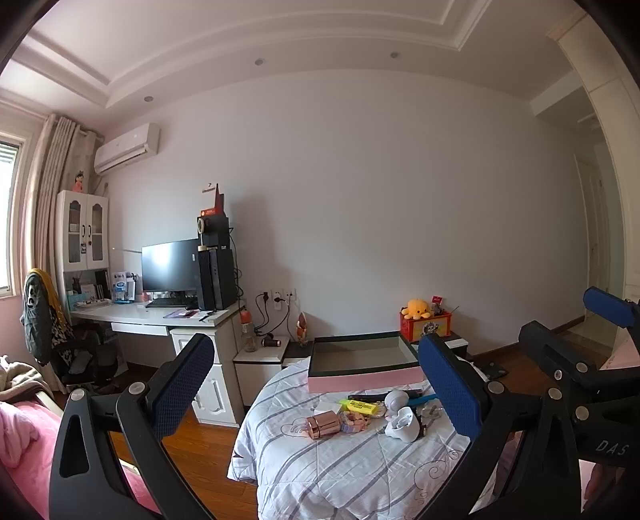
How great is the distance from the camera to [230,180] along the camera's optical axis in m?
1.666

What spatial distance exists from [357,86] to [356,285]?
1.587 m

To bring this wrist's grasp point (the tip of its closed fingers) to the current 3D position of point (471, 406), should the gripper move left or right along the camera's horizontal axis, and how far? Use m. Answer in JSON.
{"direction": "right", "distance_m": 0.052}

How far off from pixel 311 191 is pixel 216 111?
1.109 meters

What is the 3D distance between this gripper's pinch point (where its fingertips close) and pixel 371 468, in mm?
316

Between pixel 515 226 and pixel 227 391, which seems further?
pixel 515 226

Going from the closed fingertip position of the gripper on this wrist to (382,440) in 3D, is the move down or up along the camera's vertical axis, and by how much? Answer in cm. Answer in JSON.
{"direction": "down", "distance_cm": 26.8}

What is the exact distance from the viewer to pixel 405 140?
1.605m

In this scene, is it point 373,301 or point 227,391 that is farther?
point 373,301

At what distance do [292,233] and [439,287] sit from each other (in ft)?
3.681

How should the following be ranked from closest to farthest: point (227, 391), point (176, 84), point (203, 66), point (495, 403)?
point (495, 403), point (227, 391), point (203, 66), point (176, 84)

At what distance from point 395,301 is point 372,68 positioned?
1.911 metres

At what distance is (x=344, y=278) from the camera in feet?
5.397

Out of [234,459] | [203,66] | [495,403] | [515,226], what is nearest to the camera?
[495,403]

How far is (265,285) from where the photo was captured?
65.70 inches

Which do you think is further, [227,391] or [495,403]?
[227,391]

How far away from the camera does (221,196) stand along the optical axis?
1.483m

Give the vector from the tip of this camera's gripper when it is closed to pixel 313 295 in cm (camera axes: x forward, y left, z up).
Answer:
(152.7, 0.1, -18.6)

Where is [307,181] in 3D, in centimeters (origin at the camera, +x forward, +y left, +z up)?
(164.2, 4.0, 56.0)

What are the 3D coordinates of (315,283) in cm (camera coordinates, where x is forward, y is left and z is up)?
(165.4, -0.9, -13.4)

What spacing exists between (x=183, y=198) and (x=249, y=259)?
2.432ft

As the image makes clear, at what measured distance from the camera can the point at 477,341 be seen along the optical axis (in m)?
1.618

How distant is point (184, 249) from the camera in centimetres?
153.1

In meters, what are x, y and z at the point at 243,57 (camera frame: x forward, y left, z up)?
(1.307, 0.526, 1.530)

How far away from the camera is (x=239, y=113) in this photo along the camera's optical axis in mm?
1652

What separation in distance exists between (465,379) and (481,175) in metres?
2.152

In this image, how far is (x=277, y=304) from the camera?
5.433 feet
